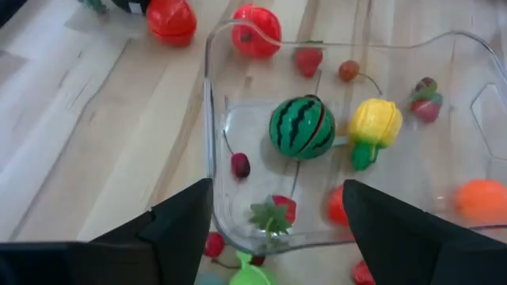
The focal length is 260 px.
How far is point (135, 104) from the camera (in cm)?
27.4
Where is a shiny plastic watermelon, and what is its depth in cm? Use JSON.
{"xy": [302, 127], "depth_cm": 22.4}
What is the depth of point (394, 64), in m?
0.350
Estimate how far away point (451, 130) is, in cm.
32.2
